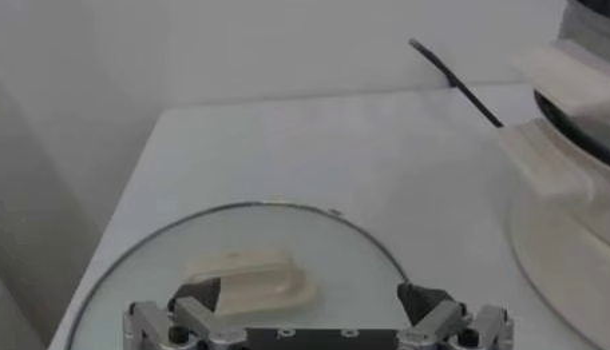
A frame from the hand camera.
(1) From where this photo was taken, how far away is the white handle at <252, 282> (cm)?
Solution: Looks like 32 cm.
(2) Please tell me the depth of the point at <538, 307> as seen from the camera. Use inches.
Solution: The depth is 14 in.
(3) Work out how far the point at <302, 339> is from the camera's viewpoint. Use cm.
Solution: Maybe 16 cm.
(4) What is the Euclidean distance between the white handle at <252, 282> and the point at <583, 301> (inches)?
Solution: About 9 in.
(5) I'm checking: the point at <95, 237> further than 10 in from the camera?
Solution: yes
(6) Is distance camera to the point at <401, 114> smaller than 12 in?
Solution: no
